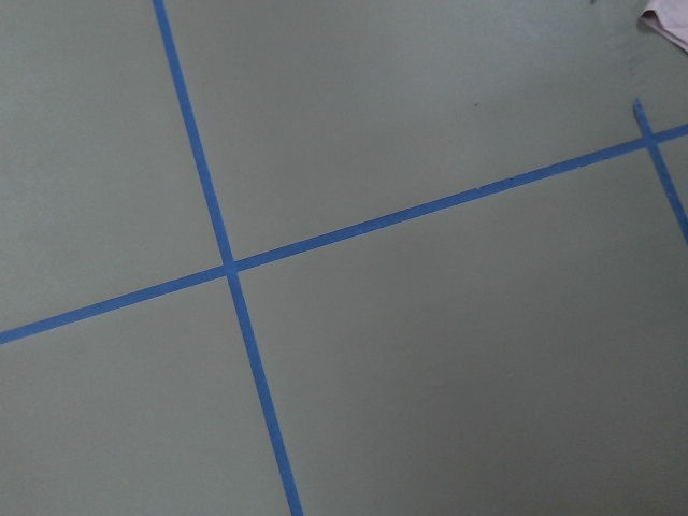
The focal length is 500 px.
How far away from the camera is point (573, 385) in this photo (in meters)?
0.433

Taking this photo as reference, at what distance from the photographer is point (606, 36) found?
0.478m

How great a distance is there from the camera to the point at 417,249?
0.448 m

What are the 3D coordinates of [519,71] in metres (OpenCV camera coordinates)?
(0.165, -0.179, 0.472)

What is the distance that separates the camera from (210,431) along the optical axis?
426mm

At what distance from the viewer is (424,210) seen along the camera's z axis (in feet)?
1.488

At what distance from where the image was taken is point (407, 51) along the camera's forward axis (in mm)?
474

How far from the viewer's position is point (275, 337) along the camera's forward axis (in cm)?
43.7

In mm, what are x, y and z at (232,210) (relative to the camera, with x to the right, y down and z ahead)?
(-101, -46, 452)

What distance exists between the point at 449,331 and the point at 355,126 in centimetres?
20.6

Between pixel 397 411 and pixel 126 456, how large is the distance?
0.233 meters

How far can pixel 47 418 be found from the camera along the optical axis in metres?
0.426

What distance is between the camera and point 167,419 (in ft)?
1.401

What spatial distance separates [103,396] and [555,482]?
39.2 cm

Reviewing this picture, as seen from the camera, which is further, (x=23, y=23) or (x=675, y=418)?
(x=23, y=23)

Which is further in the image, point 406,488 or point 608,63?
point 608,63

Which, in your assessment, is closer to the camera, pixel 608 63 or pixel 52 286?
pixel 52 286

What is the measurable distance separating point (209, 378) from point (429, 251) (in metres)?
0.223

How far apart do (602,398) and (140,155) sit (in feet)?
1.524

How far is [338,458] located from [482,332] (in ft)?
0.539

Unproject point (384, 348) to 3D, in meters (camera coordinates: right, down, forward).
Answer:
(0.035, 0.077, 0.436)
